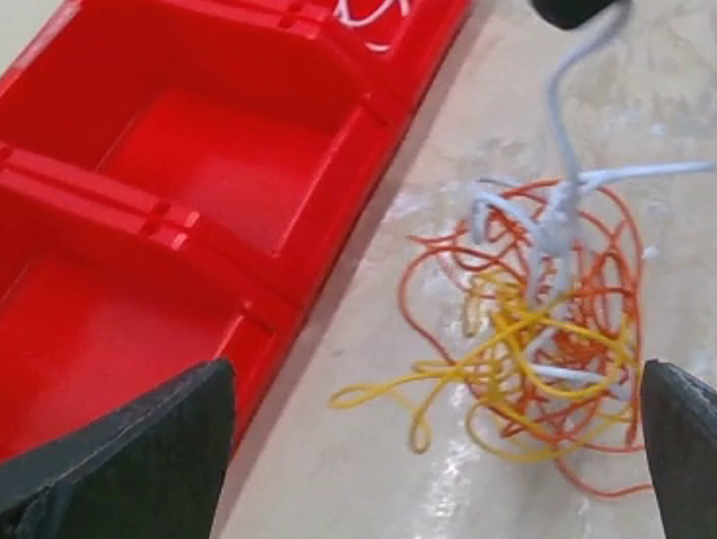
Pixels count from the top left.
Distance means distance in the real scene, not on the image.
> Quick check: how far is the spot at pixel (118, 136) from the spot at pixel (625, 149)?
Approx. 29.0 cm
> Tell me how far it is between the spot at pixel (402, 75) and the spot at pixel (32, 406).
Approx. 24.8 cm
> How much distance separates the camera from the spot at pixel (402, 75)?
Approx. 40.0 cm
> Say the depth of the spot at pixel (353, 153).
Approx. 38.5 cm
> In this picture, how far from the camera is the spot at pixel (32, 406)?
Approx. 40.1 cm
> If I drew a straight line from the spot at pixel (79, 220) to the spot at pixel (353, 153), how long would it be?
Approx. 12.8 cm
